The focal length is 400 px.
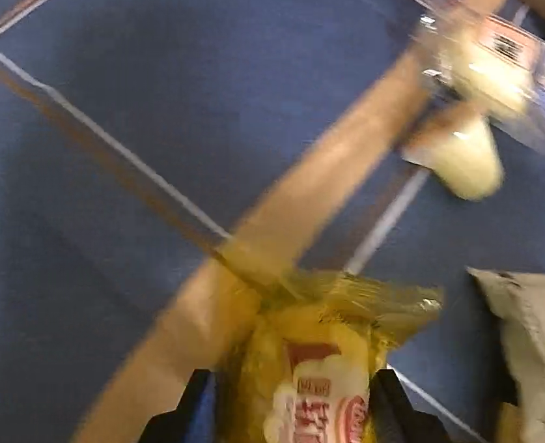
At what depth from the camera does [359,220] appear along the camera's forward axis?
0.16m

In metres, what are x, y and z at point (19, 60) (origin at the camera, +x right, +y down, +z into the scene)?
(-0.133, -0.090, 0.168)

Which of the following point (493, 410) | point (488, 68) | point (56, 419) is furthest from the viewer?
point (488, 68)

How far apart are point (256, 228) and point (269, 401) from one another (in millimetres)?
73

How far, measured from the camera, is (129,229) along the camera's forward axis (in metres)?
0.15

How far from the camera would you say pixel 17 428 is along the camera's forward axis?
0.359 ft

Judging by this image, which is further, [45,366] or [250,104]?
[250,104]

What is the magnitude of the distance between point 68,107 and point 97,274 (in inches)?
3.20

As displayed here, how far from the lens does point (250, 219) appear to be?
156 millimetres

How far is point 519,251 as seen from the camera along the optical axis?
177 millimetres

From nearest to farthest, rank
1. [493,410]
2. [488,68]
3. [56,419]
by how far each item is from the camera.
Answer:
[56,419]
[493,410]
[488,68]

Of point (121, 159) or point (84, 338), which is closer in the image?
point (84, 338)

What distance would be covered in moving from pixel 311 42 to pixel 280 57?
2.2 cm

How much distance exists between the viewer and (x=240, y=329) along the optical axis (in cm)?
13.9

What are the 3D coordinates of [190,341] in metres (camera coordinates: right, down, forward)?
(-0.029, 0.042, 0.134)

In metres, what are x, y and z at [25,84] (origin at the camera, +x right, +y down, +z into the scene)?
(-0.121, -0.072, 0.163)

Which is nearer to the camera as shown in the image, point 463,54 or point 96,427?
point 96,427

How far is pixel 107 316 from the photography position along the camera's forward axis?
0.13 m

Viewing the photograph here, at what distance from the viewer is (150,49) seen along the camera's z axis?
0.18 metres

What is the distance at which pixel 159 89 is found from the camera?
0.17 m

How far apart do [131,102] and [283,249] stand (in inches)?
3.75

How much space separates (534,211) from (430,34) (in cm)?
11.3

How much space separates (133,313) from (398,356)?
0.337 feet
